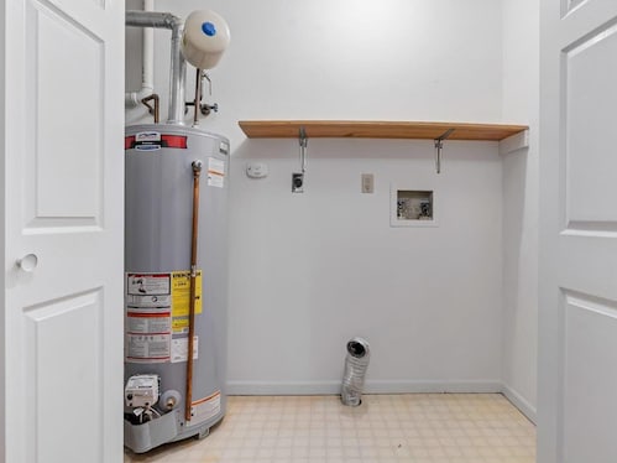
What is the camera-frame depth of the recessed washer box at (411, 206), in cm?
216.2
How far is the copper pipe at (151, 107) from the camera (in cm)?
202.0
